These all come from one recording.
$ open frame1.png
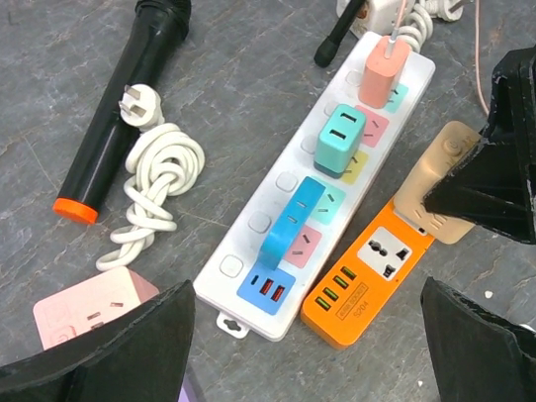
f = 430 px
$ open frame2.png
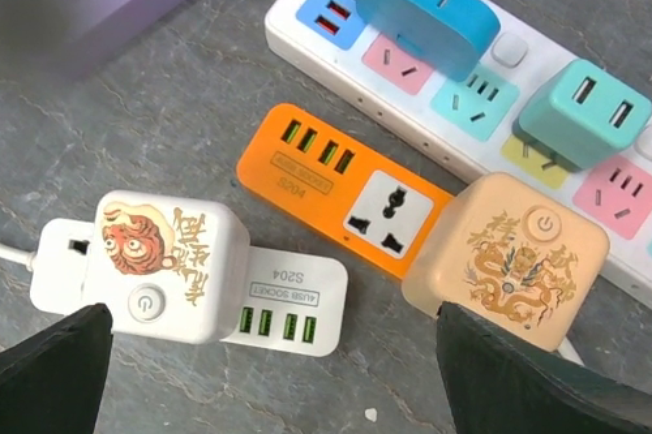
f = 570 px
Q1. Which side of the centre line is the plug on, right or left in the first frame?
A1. left

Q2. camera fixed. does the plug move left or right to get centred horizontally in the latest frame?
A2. left

